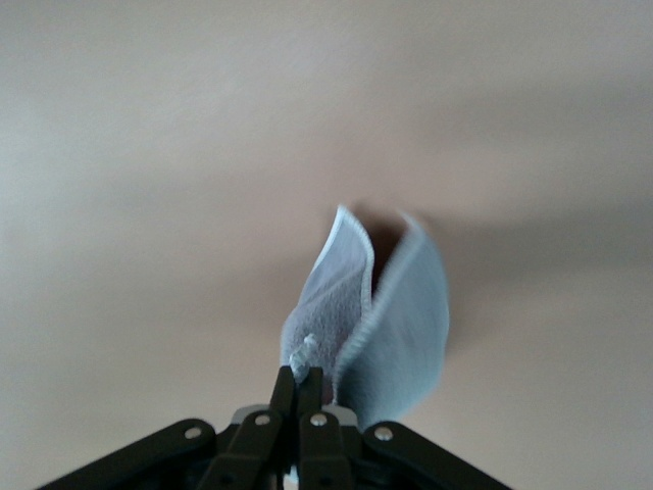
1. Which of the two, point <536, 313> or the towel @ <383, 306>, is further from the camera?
Point <536, 313>.
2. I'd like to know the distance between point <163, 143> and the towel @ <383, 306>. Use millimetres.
About 212 mm.
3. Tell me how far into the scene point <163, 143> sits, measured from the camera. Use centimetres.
About 31 cm.
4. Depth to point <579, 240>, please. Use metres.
About 0.28 m.
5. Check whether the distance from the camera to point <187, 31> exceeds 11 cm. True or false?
True.
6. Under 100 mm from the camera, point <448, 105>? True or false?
False.
